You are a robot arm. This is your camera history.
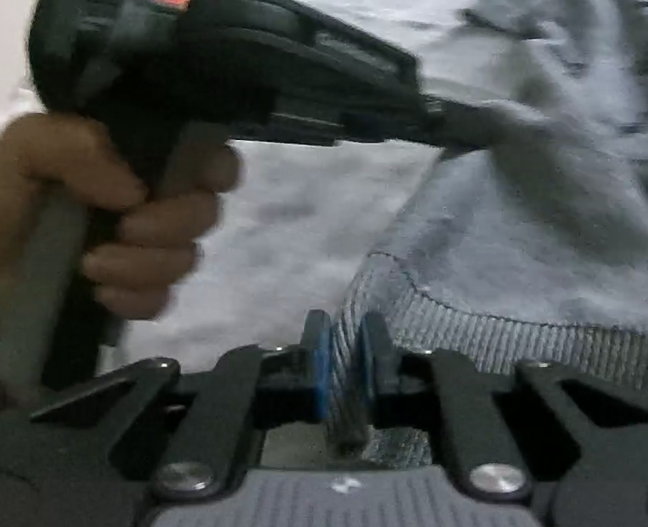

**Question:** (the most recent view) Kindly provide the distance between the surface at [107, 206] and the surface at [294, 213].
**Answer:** approx. 13.1 centimeters

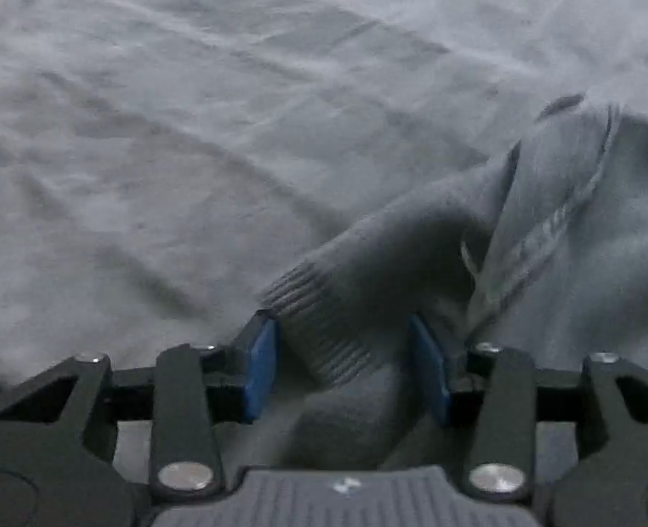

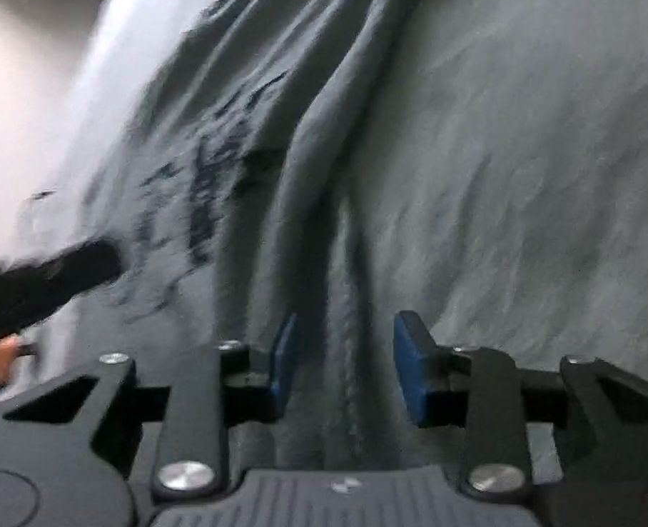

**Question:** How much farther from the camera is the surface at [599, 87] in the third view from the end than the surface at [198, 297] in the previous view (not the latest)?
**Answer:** 8.4 centimeters

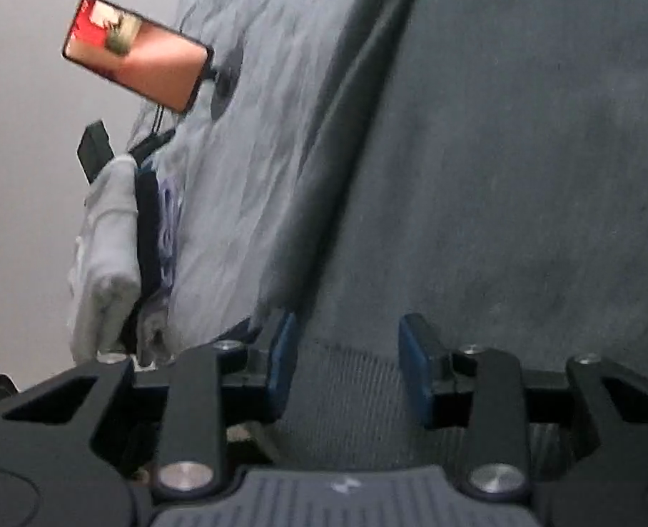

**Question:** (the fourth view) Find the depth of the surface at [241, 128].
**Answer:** approx. 43.7 centimeters

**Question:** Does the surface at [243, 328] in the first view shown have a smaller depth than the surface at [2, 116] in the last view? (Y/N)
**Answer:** Y

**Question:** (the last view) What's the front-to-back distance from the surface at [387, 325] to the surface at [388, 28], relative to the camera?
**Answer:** approx. 4.4 centimeters

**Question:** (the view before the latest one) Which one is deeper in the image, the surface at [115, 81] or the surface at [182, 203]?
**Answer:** the surface at [115, 81]

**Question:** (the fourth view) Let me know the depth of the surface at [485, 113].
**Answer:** approx. 17.5 centimeters

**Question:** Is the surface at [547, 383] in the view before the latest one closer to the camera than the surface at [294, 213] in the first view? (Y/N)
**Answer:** Y

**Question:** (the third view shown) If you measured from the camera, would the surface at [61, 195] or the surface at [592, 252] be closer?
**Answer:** the surface at [592, 252]

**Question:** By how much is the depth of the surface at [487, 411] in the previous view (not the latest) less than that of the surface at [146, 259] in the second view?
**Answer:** 8.2 centimeters

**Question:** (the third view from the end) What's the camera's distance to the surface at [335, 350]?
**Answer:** approx. 12.6 centimeters

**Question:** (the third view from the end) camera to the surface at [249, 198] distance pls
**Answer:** approx. 16.7 centimeters

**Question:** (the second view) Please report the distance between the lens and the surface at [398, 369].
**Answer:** approx. 12.5 centimeters

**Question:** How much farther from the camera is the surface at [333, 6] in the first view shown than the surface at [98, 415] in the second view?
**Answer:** 35.4 centimeters

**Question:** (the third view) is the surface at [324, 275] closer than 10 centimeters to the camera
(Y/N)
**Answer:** N

